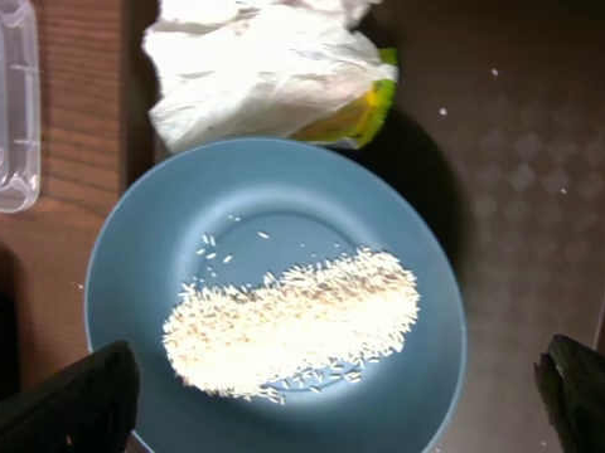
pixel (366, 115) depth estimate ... 20.7 centimeters
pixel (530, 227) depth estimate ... 21.8 centimeters
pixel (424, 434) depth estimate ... 20.2 centimeters
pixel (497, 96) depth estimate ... 21.1 centimeters
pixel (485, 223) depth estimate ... 22.3 centimeters
